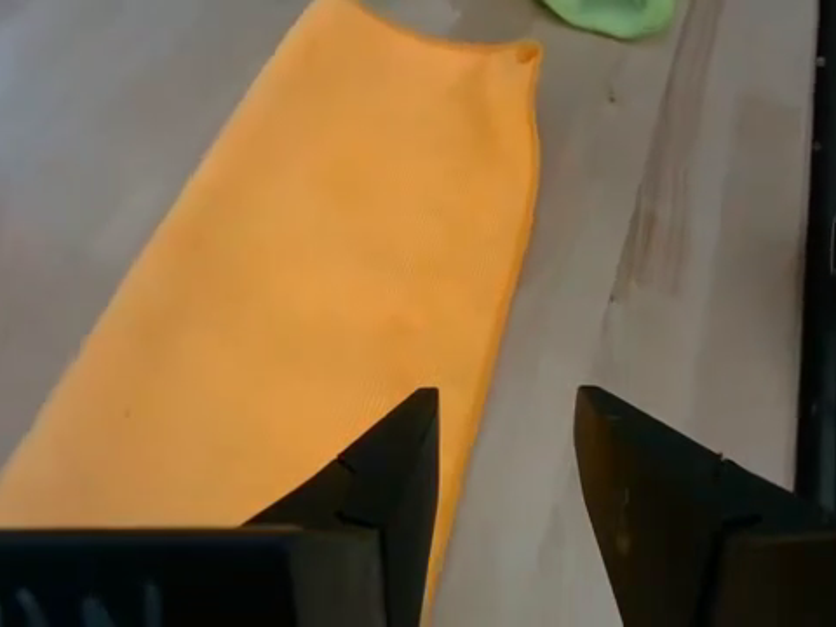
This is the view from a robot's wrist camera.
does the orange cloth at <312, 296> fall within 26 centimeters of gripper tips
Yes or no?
yes
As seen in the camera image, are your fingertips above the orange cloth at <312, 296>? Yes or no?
no
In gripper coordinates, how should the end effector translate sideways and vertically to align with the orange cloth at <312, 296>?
left: 7.0 centimeters / down: 2.0 centimeters
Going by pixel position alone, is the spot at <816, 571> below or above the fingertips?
below
